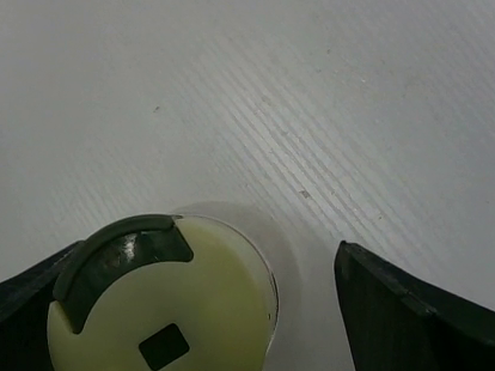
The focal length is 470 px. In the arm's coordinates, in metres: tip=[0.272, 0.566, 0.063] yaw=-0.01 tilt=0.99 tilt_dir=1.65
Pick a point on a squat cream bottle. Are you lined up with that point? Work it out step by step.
Squat cream bottle: pixel (159, 348)
Where the gripper would land if it went straight down: (213, 250)
Offset right in the picture: about -0.002 m
Offset up in the picture: about -0.018 m
Picture right, in the arm's axes = (cos(yaw), sin(yaw)) = (cos(-0.01), sin(-0.01)) = (1.000, -0.010)
Picture up, in the arm's axes = (-sin(yaw), cos(yaw)) = (0.010, 1.000)
Move = offset right * picture right + offset up * picture up = -0.002 * (1.000, -0.010) + (-0.018) * (0.010, 1.000) = (-0.002, -0.018) m
Goal = tip + move = (0.272, 0.566) + (-0.002, -0.018) = (0.270, 0.548) m
Distance to move = sqrt((-0.002)^2 + (-0.018)^2) = 0.018 m
Lined up (within 0.02 m)? 0.018 < 0.02, so yes
